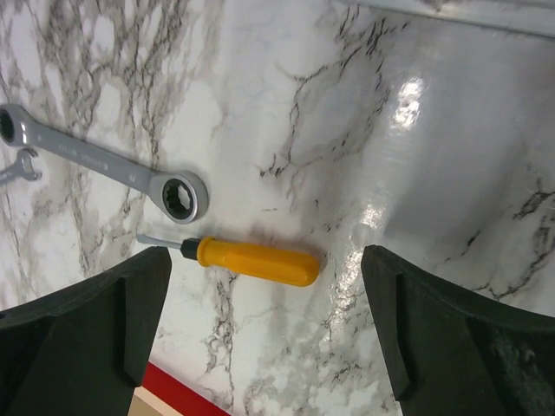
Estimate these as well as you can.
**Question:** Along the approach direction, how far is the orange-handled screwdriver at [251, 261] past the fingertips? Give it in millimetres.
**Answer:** approx. 18 mm

